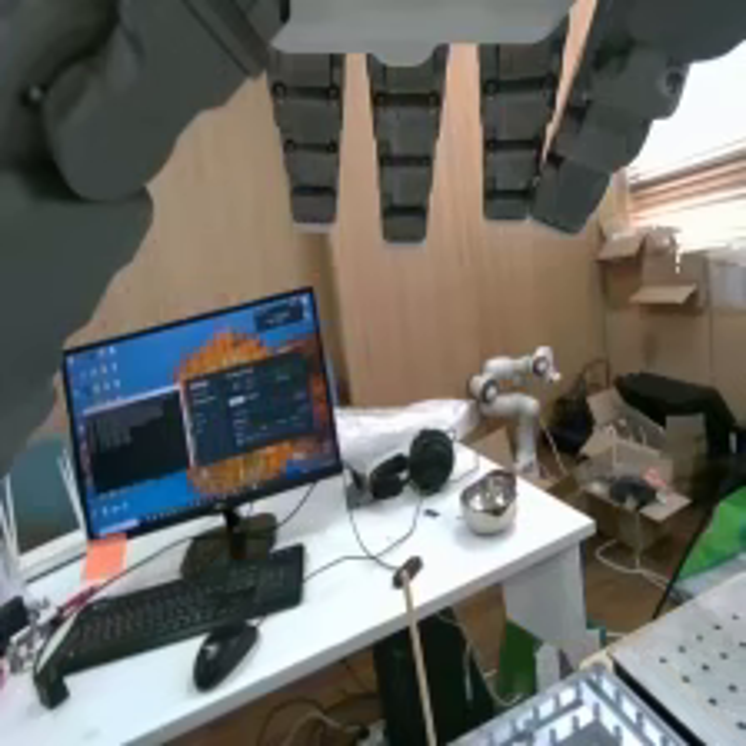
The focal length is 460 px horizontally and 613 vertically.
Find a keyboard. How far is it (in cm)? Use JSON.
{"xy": [114, 627], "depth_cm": 82.0}
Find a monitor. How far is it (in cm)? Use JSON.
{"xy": [231, 407], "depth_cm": 100.2}
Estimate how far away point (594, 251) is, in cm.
321.1
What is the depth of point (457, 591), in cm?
74.7
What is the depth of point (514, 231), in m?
3.005
